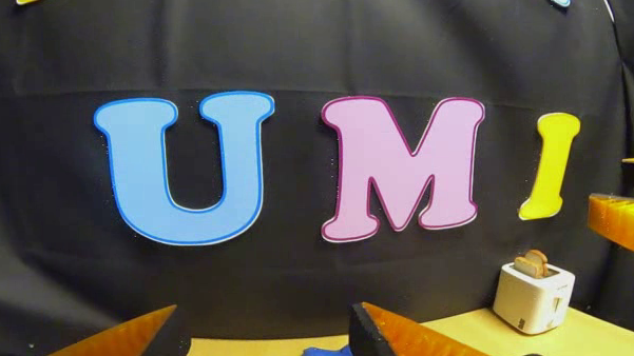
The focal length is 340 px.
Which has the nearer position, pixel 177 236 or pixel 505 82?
pixel 177 236

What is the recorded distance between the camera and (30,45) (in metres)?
0.450

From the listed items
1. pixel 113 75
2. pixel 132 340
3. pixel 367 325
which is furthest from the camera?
pixel 113 75

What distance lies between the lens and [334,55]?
22.74 inches

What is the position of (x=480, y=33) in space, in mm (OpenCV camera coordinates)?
(385, -357, 636)

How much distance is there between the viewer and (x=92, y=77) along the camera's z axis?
1.616 ft

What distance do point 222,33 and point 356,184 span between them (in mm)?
396

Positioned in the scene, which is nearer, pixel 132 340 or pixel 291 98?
pixel 132 340

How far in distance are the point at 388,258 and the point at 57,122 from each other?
2.363ft

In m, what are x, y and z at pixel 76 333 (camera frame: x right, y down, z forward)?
(-0.530, 0.429, 0.555)

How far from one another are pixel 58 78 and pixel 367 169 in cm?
62.5

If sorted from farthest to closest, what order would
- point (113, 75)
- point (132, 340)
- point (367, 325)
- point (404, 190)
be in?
point (404, 190) > point (113, 75) > point (367, 325) > point (132, 340)

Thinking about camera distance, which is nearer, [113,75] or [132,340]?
[132,340]

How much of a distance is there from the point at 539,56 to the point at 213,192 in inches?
32.94

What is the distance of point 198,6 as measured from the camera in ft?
1.702

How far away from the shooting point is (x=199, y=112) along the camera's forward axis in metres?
0.540

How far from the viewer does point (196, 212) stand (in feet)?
1.830

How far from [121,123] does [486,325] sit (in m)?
0.956

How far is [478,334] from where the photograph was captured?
66.5cm

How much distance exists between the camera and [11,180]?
475mm

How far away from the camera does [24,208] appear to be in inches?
19.28

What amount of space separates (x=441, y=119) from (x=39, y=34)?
84.9 centimetres

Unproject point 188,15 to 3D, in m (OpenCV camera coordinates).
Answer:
(-0.226, -0.339, 0.517)
